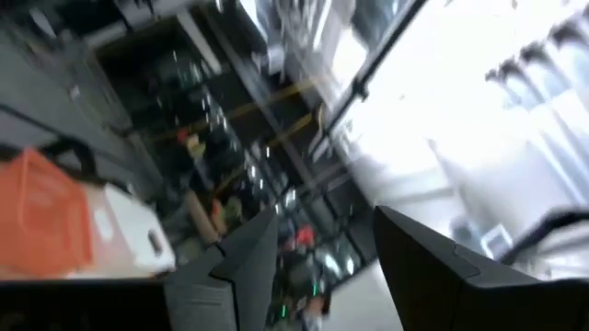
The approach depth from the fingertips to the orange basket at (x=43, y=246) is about 0.196 meters.
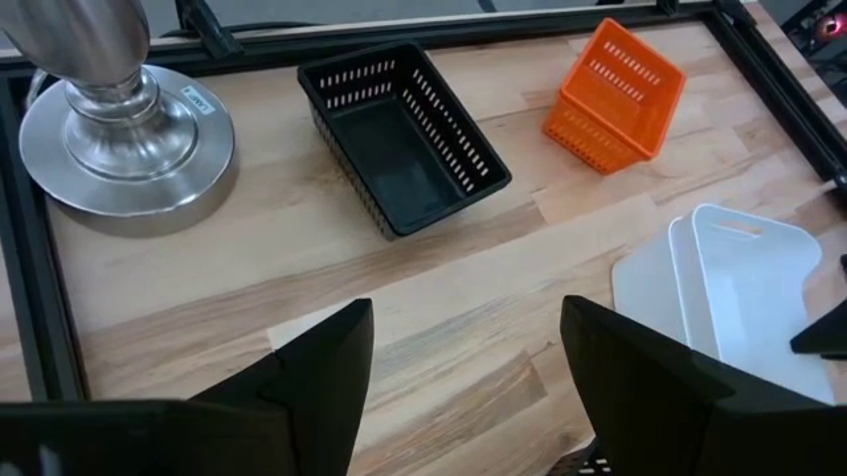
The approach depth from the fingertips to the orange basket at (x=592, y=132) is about 0.347 meters.
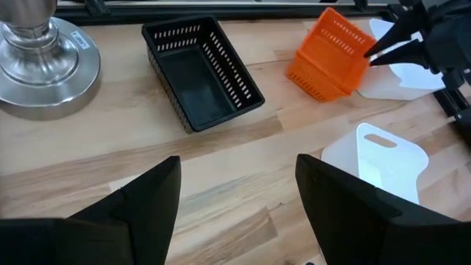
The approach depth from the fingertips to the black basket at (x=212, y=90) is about 0.296 meters.
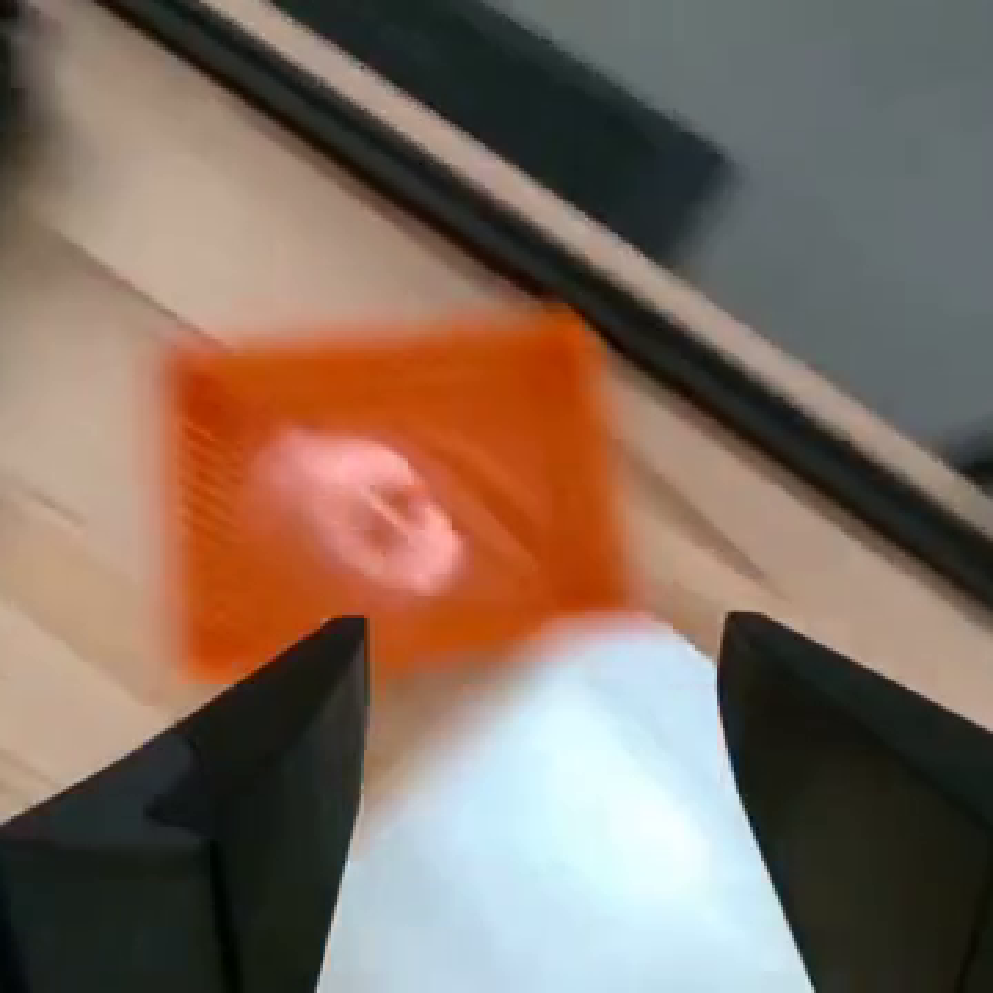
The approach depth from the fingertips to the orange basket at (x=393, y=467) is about 0.252 meters.
